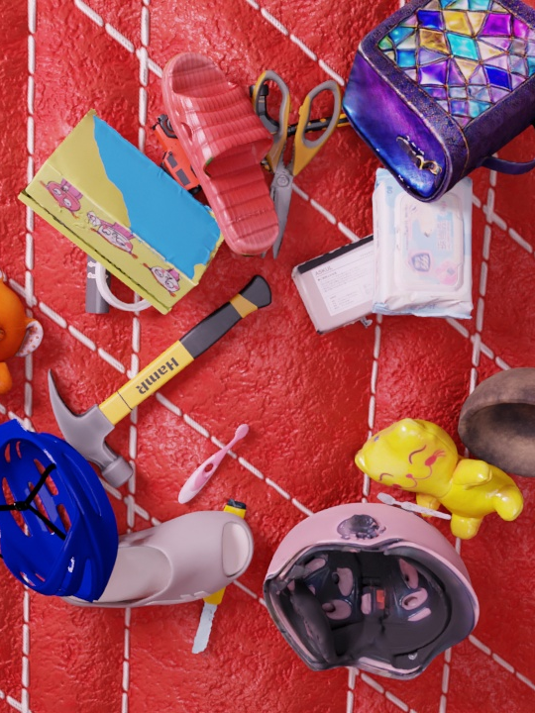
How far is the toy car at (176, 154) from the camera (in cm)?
108.8
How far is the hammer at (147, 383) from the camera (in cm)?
114.4
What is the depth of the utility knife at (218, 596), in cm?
120.4
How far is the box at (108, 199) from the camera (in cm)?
105.7
